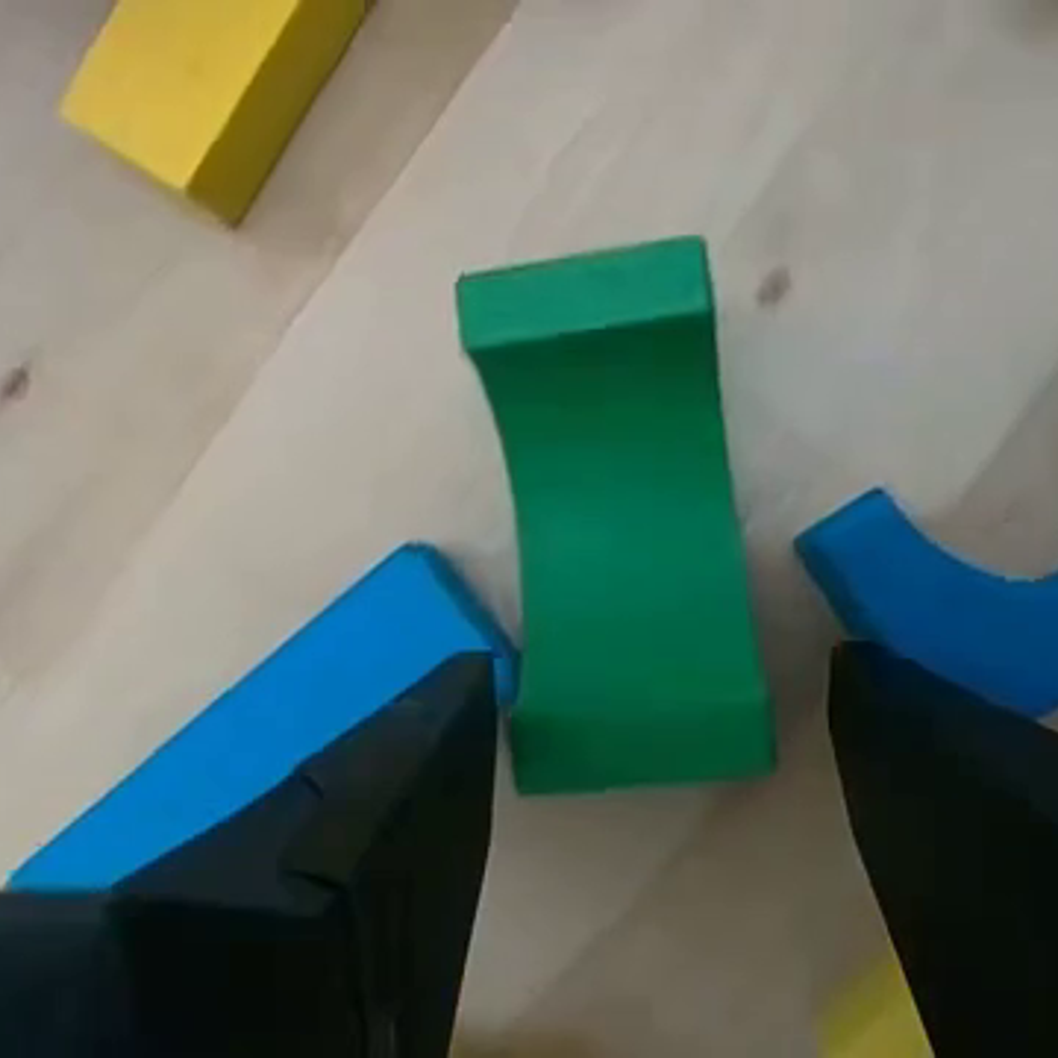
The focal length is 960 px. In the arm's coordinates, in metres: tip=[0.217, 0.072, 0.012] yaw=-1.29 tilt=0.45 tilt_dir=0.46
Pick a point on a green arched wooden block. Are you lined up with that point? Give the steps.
Green arched wooden block: pixel (618, 515)
Where the gripper would land: (654, 704)
Error right in the image ~ -0.004 m
Error up in the image ~ 0.023 m
Image right, in the arm's axes = (cos(yaw), sin(yaw)) = (cos(-1.29), sin(-1.29)) = (0.277, -0.961)
Image up, in the arm's axes = (-sin(yaw), cos(yaw)) = (0.961, 0.277)
Move = error right * image right + error up * image up = -0.004 * (0.277, -0.961) + 0.023 * (0.961, 0.277) = (0.021, 0.010) m
New position = tip + move = (0.217, 0.072) + (0.021, 0.010) = (0.238, 0.082) m
Distance to move = sqrt(0.021**2 + 0.010**2) = 0.023 m
Lined up (within 0.02 m)? 0.023 >= 0.02, so no
